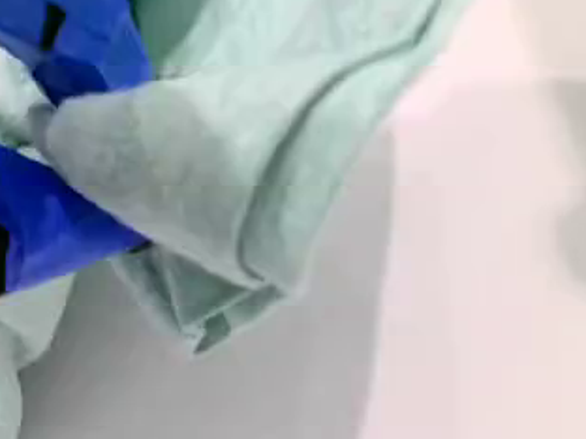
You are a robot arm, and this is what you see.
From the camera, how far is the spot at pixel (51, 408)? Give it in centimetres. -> 18.0
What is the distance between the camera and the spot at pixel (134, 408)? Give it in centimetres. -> 16.9
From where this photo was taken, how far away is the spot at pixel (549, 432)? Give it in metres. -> 0.131
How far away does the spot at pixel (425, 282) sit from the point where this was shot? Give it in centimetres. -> 14.9
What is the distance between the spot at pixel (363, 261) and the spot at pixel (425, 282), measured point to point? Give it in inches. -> 0.5
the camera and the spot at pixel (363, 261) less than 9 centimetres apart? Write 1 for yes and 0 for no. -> 0
